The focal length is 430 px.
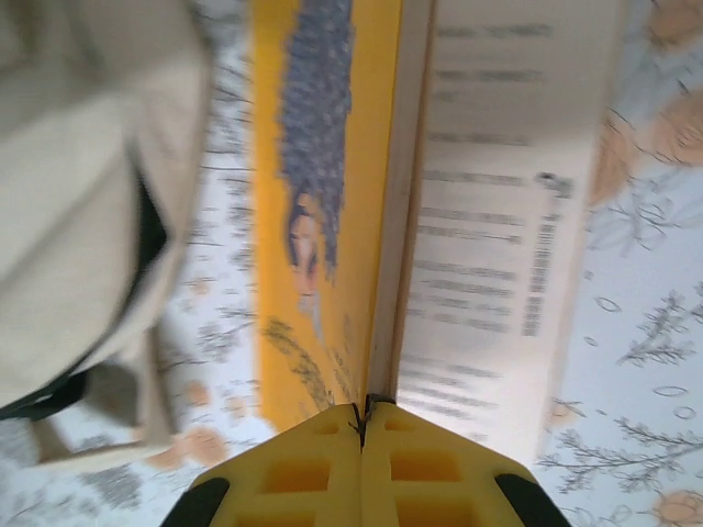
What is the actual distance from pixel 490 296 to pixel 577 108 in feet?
0.27

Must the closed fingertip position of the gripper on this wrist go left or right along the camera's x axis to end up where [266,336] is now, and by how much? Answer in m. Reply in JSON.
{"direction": "left", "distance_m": 0.047}

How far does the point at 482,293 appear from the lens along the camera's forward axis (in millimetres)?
190

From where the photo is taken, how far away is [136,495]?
299mm

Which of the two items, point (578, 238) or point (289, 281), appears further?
point (289, 281)

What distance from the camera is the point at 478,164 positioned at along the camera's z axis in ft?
0.58

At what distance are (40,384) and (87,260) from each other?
2.74 inches

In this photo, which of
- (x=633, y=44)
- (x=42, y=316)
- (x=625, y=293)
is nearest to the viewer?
(x=633, y=44)

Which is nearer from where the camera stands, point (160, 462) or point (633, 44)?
point (633, 44)

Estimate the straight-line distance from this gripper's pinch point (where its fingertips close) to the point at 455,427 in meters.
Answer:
0.14

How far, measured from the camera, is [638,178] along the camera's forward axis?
162 mm

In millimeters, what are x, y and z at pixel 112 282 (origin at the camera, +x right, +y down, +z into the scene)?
(-114, 9, 200)

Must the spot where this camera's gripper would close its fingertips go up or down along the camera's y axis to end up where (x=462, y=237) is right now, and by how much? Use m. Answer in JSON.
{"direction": "up", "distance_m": 0.047}

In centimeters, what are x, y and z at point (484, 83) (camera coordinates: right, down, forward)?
(5.2, -7.1, 16.9)

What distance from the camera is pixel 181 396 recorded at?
0.26 m

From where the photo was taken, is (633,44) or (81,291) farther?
(81,291)

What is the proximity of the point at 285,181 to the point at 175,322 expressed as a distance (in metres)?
0.12

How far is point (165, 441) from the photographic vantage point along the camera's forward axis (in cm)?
26.9

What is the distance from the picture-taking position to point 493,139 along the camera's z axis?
173mm

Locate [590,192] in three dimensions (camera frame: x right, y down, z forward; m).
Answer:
(0.093, -0.028, 0.168)

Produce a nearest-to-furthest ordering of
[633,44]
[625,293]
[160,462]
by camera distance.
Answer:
1. [633,44]
2. [625,293]
3. [160,462]

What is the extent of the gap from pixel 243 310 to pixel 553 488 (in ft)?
0.58

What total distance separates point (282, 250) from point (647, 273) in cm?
15.3

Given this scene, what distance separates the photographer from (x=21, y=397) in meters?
0.21

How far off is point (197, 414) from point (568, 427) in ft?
0.68

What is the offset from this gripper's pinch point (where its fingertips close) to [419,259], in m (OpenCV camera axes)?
(0.028, -0.037, 0.101)

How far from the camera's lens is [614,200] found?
6.56 inches
